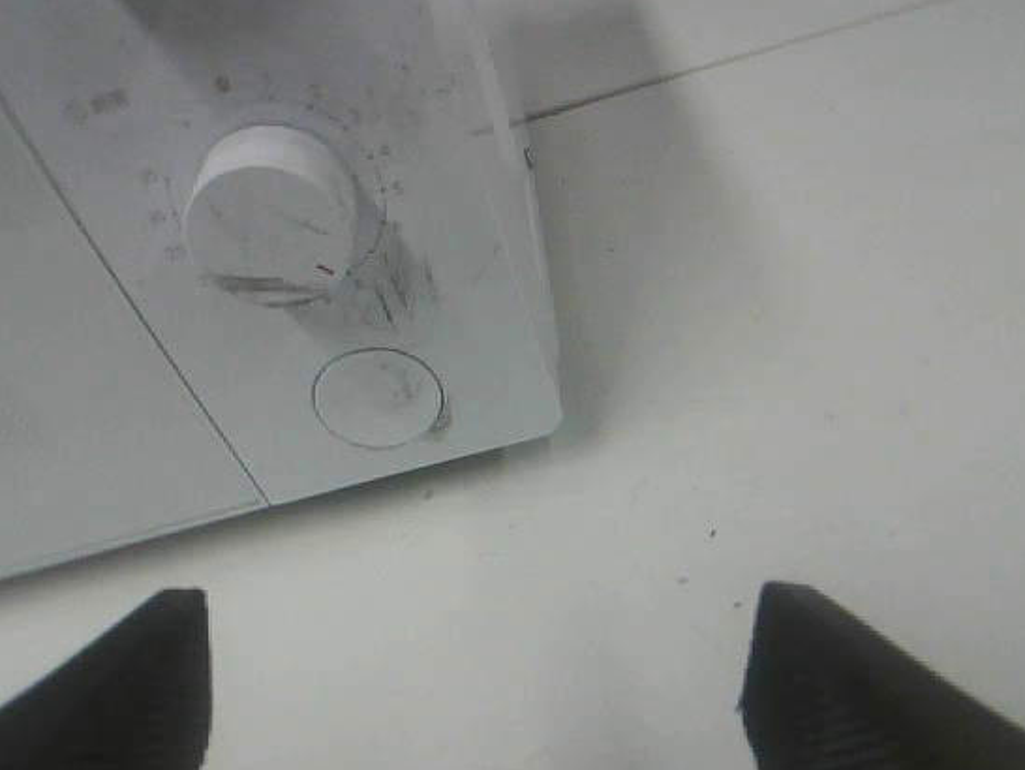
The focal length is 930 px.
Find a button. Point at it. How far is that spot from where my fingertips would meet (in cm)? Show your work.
Where the fingertips would meet: at (479, 652), depth ≈ 12.0 cm
Button: at (376, 399), depth ≈ 25.8 cm
Forward = object depth − fingertip depth = 25.8 − 12.0 = 13.8 cm
Right of the fingertips ≈ -2.8 cm
Down from the fingertips ≈ -3.4 cm
Distance = √(forward² + right² + down²) = √(13.8² + (-2.8)² + (-3.4)²) = 14.5 cm
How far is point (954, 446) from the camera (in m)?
0.247
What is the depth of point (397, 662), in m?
0.249
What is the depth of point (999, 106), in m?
0.368
